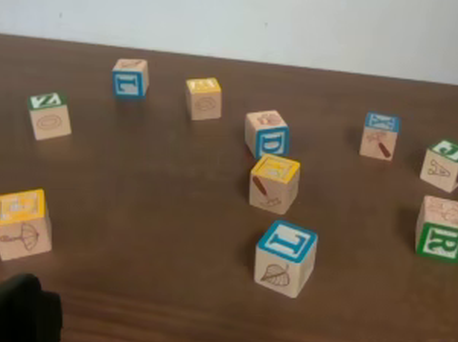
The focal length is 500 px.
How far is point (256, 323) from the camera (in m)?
0.292
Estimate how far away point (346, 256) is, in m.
0.346
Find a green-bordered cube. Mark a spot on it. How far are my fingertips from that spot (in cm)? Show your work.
Where the fingertips would meet: at (286, 305), depth ≈ 9.5 cm
Green-bordered cube: at (449, 157), depth ≈ 41.8 cm
Ahead = object depth - fingertip depth = 41.8 - 9.5 = 32.3 cm
Right of the fingertips ≈ 13.7 cm
Down from the fingertips ≈ -0.7 cm
Total distance = √(ahead² + right² + down²) = √(32.3² + 13.7² + (-0.7)²) = 35.1 cm
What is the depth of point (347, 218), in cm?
38.1
